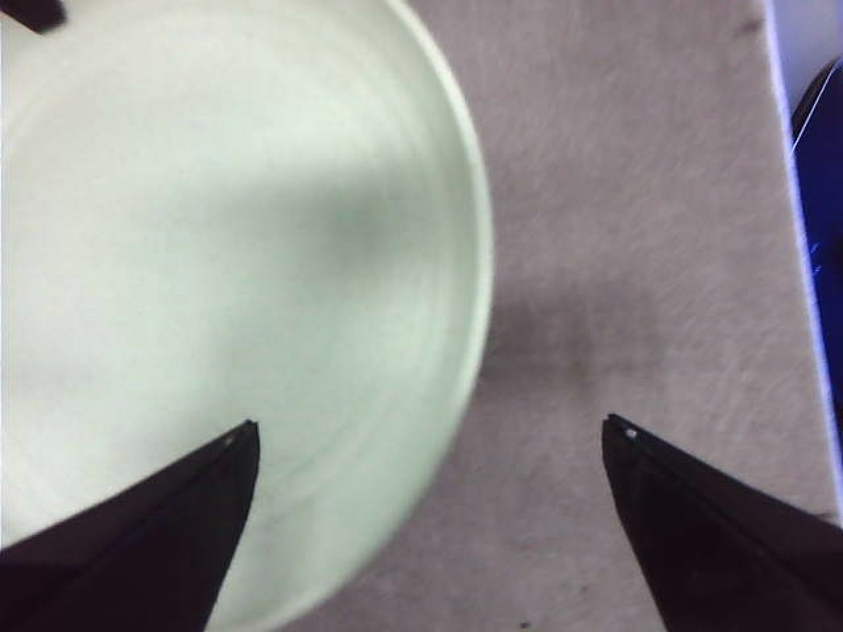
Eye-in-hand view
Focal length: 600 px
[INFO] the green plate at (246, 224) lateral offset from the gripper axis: Left by 2.4 in.
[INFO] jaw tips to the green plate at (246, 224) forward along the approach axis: 3.3 in.
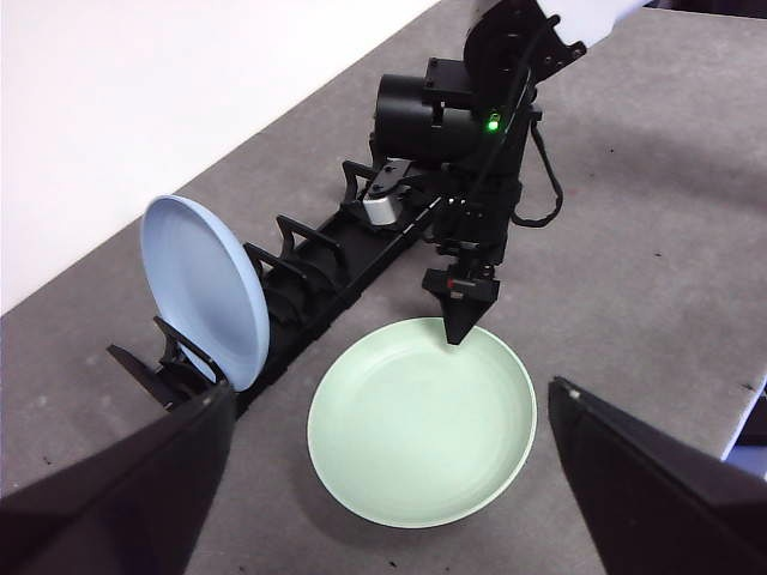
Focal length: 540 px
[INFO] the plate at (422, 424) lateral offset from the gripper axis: Right by 1.0 in.
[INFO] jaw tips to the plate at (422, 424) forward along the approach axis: 11.9 in.
